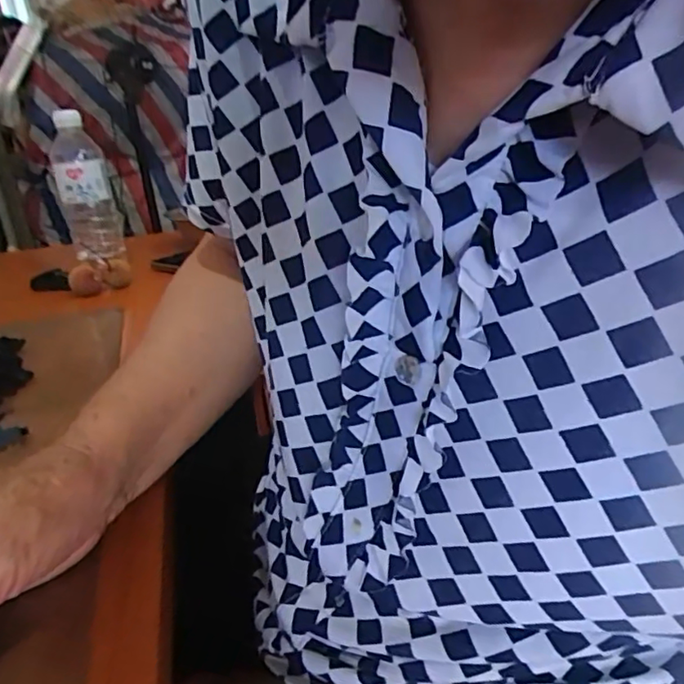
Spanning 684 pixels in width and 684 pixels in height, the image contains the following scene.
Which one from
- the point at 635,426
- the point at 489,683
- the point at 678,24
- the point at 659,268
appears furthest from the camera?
the point at 489,683

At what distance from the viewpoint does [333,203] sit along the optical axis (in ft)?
0.794

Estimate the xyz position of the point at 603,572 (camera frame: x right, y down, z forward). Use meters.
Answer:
(0.094, 0.083, 0.207)

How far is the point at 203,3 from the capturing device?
26.8cm

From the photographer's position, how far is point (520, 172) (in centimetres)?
17.5

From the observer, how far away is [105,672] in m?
0.221

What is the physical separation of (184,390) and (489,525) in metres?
0.190

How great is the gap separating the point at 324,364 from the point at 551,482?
0.351 ft

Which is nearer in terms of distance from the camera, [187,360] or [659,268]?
[659,268]

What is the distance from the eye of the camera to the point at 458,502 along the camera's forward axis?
0.767ft

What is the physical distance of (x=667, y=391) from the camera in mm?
170

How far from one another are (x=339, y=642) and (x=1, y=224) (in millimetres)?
2620

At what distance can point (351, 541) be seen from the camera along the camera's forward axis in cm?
26.5

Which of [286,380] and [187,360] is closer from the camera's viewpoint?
[286,380]

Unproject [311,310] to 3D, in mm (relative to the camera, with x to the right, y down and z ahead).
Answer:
(-13, -14, 259)

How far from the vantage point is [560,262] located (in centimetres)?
17.4

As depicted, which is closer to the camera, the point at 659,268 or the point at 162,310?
the point at 659,268

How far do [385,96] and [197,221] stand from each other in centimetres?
20.2

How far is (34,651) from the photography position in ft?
0.764

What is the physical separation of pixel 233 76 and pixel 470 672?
0.977 ft

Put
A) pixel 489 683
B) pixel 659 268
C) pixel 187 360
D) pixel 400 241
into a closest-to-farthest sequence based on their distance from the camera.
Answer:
pixel 659 268 < pixel 400 241 < pixel 489 683 < pixel 187 360

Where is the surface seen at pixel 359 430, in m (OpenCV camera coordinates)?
(0.008, 0.039, 0.257)

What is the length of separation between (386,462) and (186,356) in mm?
148
